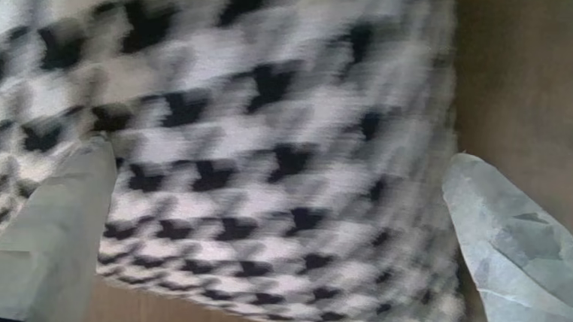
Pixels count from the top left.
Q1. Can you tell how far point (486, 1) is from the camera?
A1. around 24.4 centimeters

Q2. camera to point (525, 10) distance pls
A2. around 23.9 centimeters

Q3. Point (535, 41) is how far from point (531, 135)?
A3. around 4.7 centimeters

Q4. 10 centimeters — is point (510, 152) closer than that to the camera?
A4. no

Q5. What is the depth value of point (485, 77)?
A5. around 25.6 centimeters

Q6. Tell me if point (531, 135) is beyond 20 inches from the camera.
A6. no

